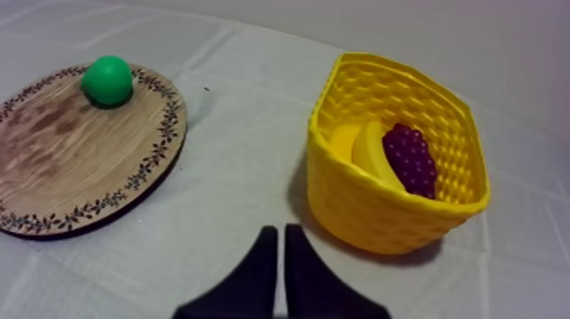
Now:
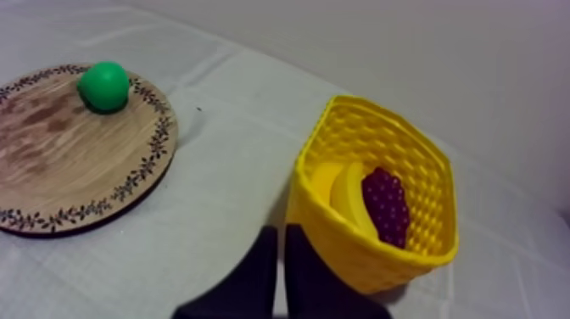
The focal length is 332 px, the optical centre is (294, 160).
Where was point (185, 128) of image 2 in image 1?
[194, 109]
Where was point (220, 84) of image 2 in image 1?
[225, 62]
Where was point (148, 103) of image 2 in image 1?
[153, 90]
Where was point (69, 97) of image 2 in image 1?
[74, 97]
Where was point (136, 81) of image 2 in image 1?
[140, 71]
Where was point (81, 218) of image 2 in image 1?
[97, 212]
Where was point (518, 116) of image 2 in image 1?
[532, 60]
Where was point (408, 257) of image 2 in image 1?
[440, 207]
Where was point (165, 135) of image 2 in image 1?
[175, 118]
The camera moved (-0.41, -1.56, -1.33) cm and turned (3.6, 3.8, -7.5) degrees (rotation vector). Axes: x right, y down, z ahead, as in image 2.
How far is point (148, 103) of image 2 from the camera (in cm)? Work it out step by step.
Match in image 1: (153, 90)
Lens distortion: too large to triangulate
Depth by eye ~ 41.1 cm
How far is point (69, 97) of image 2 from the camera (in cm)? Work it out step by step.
Match in image 1: (74, 97)
Lens distortion: too large to triangulate
Depth by eye ~ 37.8 cm
